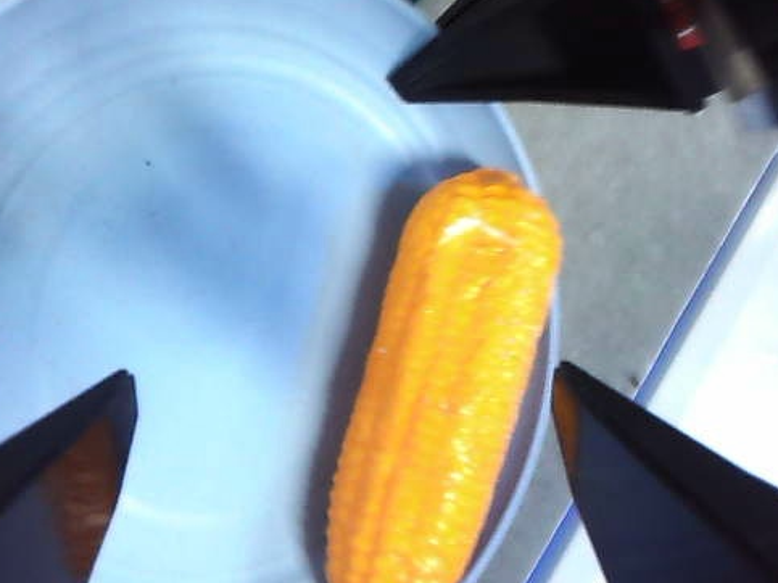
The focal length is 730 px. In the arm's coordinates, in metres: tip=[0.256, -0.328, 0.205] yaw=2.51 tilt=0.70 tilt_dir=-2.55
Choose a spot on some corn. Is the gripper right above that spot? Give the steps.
Corn: at (451, 372)
Spot straight below the gripper: (251, 407)
Gap right in the picture ≈ 0.055 m
Gap up in the picture ≈ 0.009 m
Picture right, in the arm's axes = (cos(yaw), sin(yaw)) = (cos(2.51), sin(2.51)) = (-0.807, 0.590)
Picture up, in the arm's axes = (-sin(yaw), cos(yaw)) = (-0.590, -0.807)
Move = gap right · picture right + gap up · picture up = 0.055 · (-0.807, 0.590) + 0.009 · (-0.590, -0.807) = (-0.050, 0.025) m
Target = tip + move = (0.256, -0.328) + (-0.050, 0.025) = (0.206, -0.303) m
Length of the move = √((-0.050)² + 0.025²) = 0.056 m
Lined up (within 0.02 m)? 0.056 ≥ 0.02, so no
